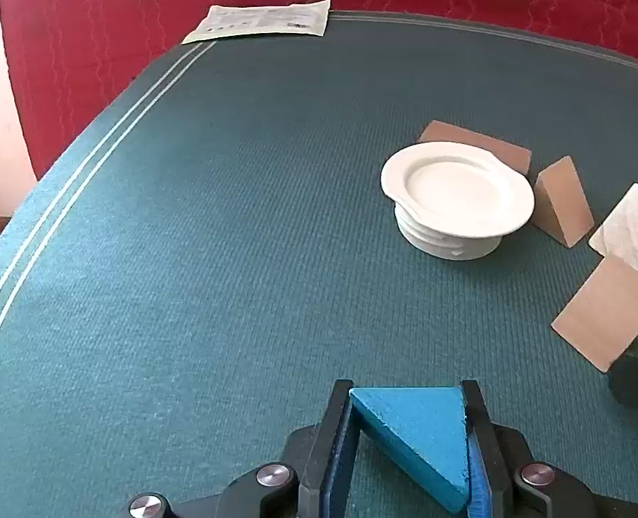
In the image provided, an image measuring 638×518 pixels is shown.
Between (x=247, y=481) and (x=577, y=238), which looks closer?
(x=247, y=481)

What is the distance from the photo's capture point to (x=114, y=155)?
25.3 cm

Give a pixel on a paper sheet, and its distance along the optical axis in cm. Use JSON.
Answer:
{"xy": [261, 22], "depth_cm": 40.2}

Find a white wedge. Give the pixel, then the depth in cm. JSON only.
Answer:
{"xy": [637, 225], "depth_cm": 16.3}

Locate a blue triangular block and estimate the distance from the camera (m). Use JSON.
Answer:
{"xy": [419, 436], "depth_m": 0.090}

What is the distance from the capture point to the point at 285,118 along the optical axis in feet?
0.87

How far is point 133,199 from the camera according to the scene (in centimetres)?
21.8

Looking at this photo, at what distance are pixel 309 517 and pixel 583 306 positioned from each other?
126mm

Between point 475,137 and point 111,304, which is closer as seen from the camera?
point 111,304

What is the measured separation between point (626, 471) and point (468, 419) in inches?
2.97

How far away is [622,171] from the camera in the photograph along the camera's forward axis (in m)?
0.23

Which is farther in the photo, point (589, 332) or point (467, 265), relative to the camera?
point (467, 265)

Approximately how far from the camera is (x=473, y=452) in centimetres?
8.3

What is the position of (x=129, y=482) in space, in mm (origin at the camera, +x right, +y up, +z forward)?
(-65, -69, 119)

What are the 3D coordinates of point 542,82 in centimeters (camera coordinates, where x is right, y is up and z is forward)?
(18.4, 15.6, 31.6)

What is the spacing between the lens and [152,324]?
0.16 m

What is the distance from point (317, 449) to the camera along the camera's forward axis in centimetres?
8.8

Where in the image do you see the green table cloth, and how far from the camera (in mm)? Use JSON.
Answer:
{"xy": [162, 278], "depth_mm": 178}

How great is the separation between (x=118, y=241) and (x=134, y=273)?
26mm

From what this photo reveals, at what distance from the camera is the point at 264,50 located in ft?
1.18

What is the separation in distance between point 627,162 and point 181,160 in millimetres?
283
